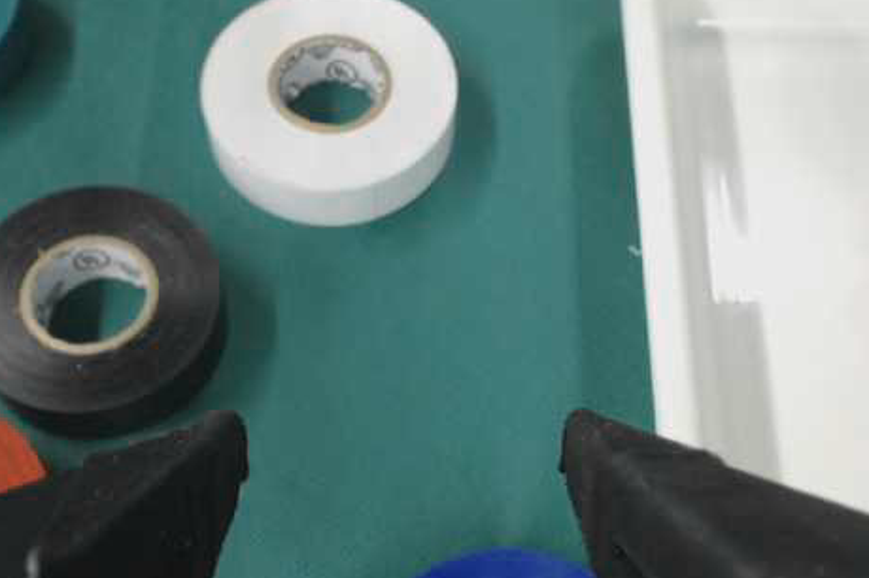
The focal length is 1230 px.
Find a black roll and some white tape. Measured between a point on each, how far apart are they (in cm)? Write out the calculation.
Black roll: pixel (114, 384), depth ≈ 32.0 cm
White tape: pixel (310, 172), depth ≈ 35.0 cm
Difference in the image plane ≈ 7.8 cm
Depth difference = 35.0 - 32.0 = 3.0 cm
Total distance = sqrt(difference in the image plane^2 + depth difference^2) = sqrt(7.8^2 + 3.0^2) = 8.4 cm
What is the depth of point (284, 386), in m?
0.34
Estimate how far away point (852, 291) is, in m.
0.35
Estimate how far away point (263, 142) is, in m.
0.35
